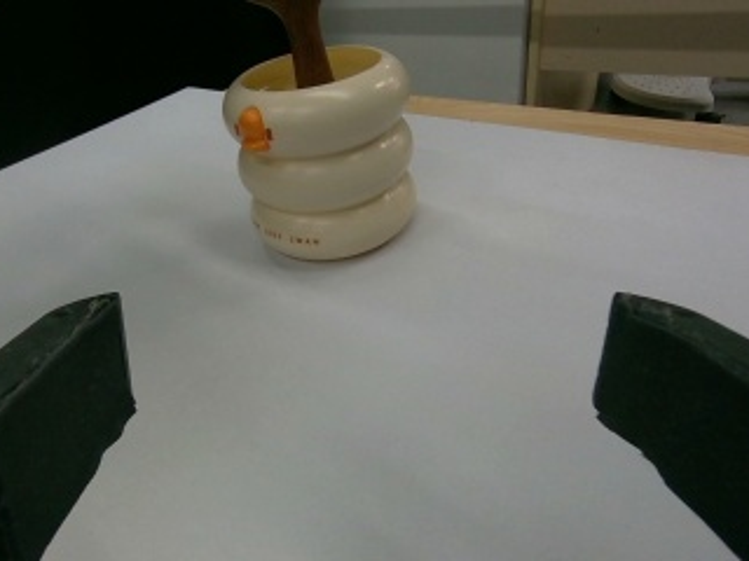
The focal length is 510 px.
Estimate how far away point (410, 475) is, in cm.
18.3
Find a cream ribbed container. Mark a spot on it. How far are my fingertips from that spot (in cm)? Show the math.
Where the fingertips would meet: pixel (355, 309), depth ≈ 11.2 cm
Cream ribbed container: pixel (324, 134), depth ≈ 24.8 cm
Ahead = object depth - fingertip depth = 24.8 - 11.2 = 13.6 cm
Right of the fingertips ≈ -0.4 cm
Down from the fingertips ≈ -7.8 cm
Total distance = √(ahead² + right² + down²) = √(13.6² + (-0.4)² + (-7.8)²) = 15.7 cm
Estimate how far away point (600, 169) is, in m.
0.333
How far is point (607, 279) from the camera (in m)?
0.248
